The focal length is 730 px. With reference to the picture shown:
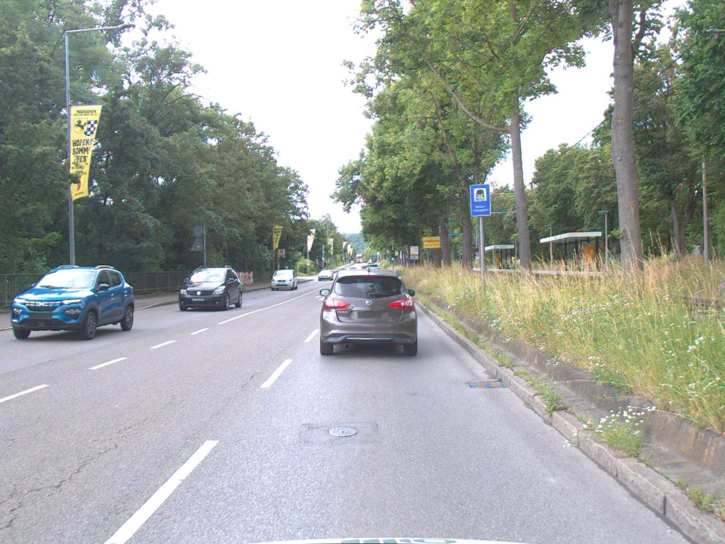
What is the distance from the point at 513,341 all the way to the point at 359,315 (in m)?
2.69

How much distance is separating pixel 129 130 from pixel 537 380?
2914cm

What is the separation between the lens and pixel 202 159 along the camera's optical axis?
49.0 meters

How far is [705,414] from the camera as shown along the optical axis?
5.40 m

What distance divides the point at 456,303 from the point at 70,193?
17073mm

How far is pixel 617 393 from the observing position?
702 centimetres

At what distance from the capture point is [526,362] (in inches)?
425

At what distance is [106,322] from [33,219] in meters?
11.0

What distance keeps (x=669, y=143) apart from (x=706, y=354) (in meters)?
40.0

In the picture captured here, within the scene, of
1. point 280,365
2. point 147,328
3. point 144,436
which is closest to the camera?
point 144,436

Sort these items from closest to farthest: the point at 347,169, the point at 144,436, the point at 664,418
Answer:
1. the point at 664,418
2. the point at 144,436
3. the point at 347,169

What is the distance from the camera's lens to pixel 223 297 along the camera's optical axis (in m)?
26.8

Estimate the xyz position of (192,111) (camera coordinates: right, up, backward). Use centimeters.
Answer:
(-1157, 1038, -4966)

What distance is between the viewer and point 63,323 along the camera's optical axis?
15.5 meters

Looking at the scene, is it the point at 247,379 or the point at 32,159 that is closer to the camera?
the point at 247,379

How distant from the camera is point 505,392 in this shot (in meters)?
9.27

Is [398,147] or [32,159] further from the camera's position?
[398,147]

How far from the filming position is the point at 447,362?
40.7 ft

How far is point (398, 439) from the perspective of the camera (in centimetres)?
681

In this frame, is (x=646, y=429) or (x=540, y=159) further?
(x=540, y=159)

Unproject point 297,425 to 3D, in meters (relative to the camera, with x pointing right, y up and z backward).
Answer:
(-0.66, -1.47, -7.38)

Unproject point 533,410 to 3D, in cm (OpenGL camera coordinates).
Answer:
(192, -148, -823)

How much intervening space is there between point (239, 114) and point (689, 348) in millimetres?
55819
